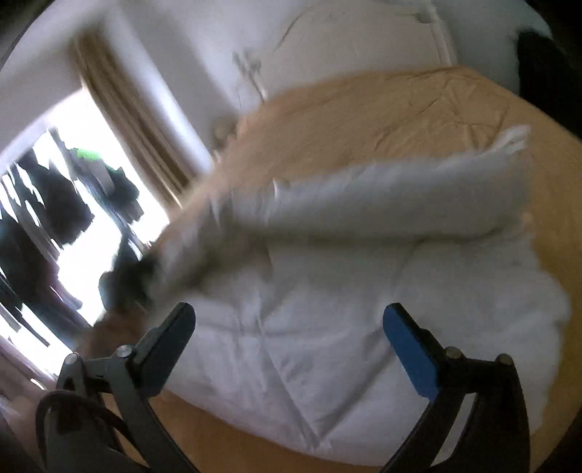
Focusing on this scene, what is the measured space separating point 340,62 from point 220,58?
89.3cm

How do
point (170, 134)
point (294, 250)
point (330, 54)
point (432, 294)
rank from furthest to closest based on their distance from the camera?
1. point (170, 134)
2. point (330, 54)
3. point (294, 250)
4. point (432, 294)

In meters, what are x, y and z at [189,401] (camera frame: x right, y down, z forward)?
(-0.127, 0.223, 0.222)

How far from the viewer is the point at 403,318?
0.289 ft

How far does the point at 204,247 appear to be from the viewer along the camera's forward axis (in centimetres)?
39.2

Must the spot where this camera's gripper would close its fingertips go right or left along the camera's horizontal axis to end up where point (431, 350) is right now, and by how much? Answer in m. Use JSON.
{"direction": "right", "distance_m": 0.057}

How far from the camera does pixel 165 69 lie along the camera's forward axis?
3.945 ft

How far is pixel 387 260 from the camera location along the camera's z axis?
10.54 inches

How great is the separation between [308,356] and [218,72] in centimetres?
188.4

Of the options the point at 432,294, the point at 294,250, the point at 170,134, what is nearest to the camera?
the point at 432,294

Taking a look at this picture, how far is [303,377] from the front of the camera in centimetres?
20.7

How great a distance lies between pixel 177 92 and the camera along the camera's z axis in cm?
133.4

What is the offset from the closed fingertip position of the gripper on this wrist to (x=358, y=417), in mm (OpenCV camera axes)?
(70, 132, 20)

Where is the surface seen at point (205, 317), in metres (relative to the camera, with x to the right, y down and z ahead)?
(-0.126, 0.129, 0.332)

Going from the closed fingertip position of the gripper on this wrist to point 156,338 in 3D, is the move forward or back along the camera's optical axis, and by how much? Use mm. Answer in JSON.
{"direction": "back", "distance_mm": 55}

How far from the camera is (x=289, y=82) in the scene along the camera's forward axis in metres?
1.288

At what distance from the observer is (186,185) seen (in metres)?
1.732

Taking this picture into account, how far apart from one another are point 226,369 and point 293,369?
0.093 m

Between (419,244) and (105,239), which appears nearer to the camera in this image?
(419,244)

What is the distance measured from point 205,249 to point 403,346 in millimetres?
370

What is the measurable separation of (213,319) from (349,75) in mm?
1538

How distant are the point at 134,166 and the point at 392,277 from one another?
6.357 feet

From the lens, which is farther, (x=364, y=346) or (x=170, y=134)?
(x=170, y=134)

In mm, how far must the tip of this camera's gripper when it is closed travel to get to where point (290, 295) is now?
176

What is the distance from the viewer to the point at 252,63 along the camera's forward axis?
4.031ft

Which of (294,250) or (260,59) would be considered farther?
(260,59)

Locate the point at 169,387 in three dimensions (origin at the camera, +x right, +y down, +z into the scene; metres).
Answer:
(-0.173, 0.227, 0.249)
